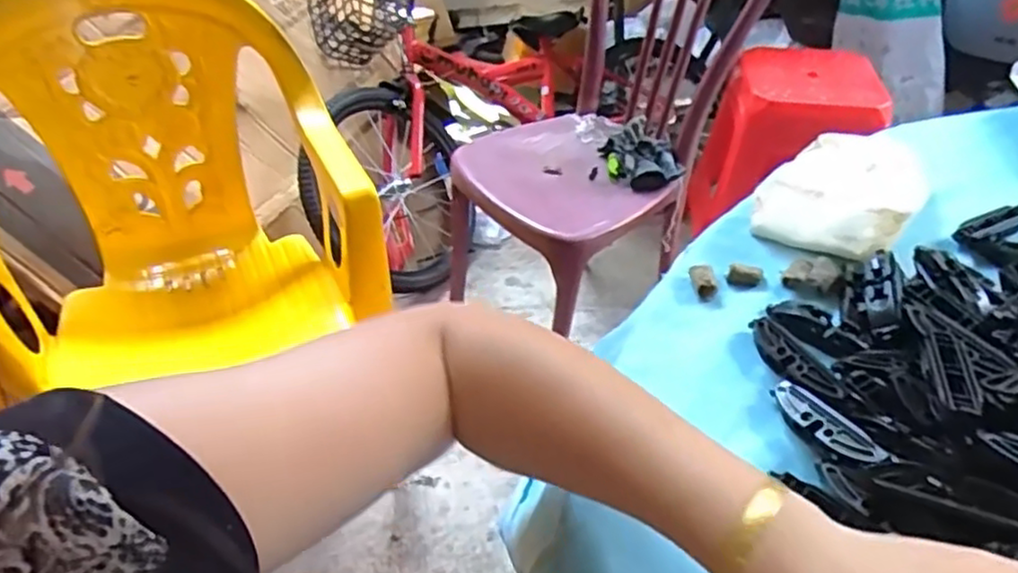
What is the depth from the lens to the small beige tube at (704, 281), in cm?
48.9
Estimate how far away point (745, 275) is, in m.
0.494
